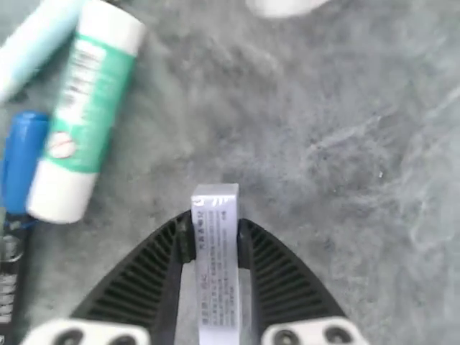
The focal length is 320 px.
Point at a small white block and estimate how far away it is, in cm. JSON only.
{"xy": [215, 273], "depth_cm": 12.6}
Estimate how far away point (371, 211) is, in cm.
15.2
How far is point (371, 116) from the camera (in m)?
0.145
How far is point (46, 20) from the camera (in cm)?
12.2
